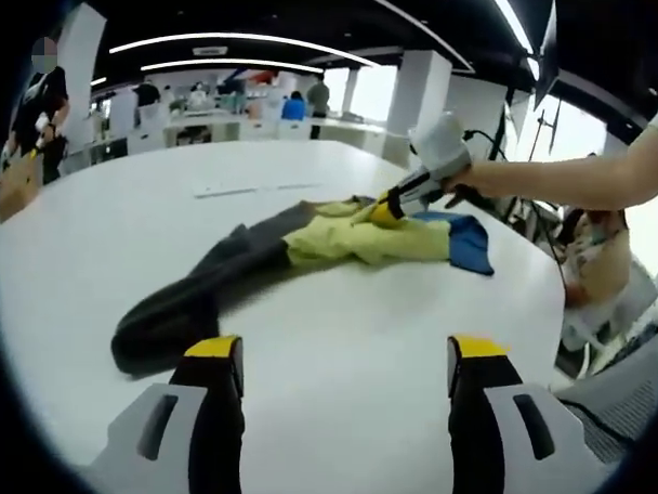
the spot at pixel (x=392, y=122) camera depth ... 409.4 cm
sensor-to-round white table located at (x=345, y=355) distance ... 18.1 cm
far object the spot at pixel (x=189, y=354) vs the spot at pixel (x=226, y=206) ... The spot at pixel (x=226, y=206)
distance from camera to the spot at pixel (x=317, y=108) ... 415.1 cm
estimated depth of the spot at pixel (x=192, y=88) ... 397.1 cm
the spot at pixel (x=455, y=364) distance from lens ... 8.8 cm
depth reading for the spot at pixel (x=378, y=417) ... 13.5 cm
